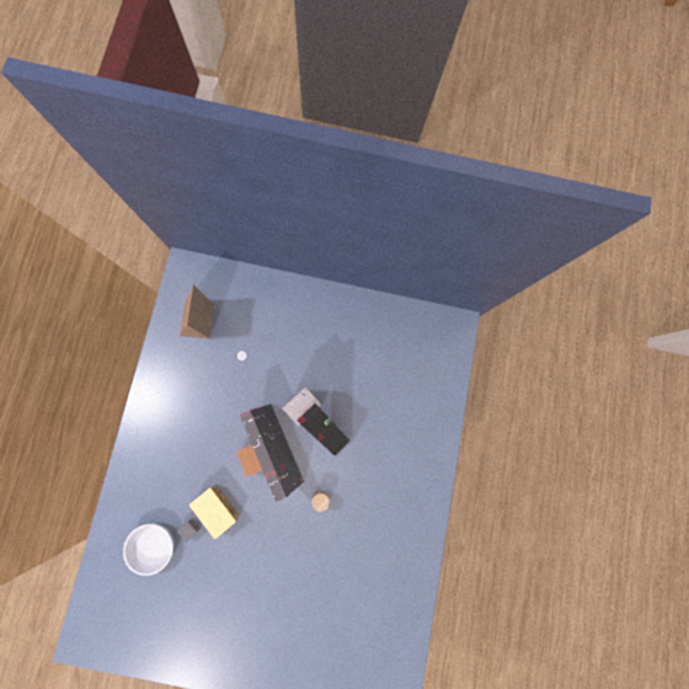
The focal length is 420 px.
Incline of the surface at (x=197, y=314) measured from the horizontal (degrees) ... 90
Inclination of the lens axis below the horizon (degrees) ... 81
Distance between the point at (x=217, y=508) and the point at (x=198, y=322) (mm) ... 356
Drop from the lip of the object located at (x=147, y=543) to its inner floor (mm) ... 25
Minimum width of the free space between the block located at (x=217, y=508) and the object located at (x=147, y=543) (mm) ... 67
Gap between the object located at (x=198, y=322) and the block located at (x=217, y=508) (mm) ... 298
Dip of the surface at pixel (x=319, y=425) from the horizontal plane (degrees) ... 55
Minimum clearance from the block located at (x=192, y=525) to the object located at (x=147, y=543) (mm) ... 14
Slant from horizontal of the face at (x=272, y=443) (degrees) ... 71
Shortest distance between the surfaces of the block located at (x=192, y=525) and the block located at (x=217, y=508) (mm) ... 25
